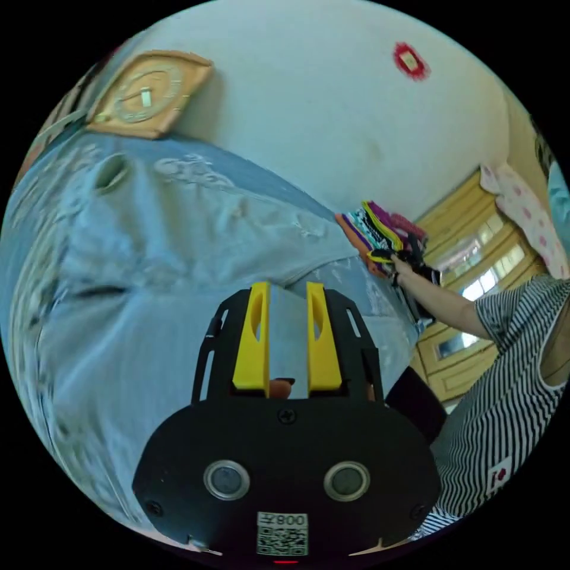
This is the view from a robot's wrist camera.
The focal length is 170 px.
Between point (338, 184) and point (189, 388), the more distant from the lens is point (338, 184).
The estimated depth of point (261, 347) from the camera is 76 mm.
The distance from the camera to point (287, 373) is 214 mm.
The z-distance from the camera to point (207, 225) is 274 mm.
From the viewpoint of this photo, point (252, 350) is 74 mm away.
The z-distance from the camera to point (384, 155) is 683 mm.
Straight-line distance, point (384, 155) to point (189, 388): 1238 mm.
